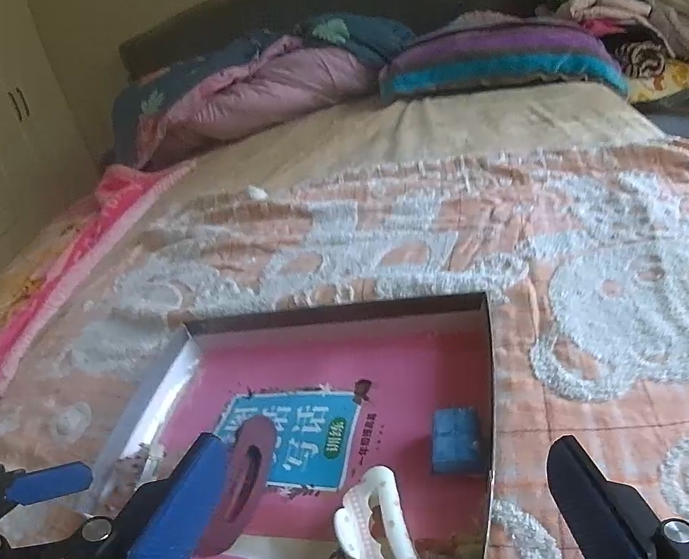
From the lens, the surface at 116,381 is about 44.2 cm away.
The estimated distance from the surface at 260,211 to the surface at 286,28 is 98.0 cm.
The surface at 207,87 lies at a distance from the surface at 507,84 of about 84.5 cm.
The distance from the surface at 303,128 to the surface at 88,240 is 62.5 cm.
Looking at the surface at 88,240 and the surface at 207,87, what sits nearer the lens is the surface at 88,240.
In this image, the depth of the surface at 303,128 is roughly 113.1 cm.
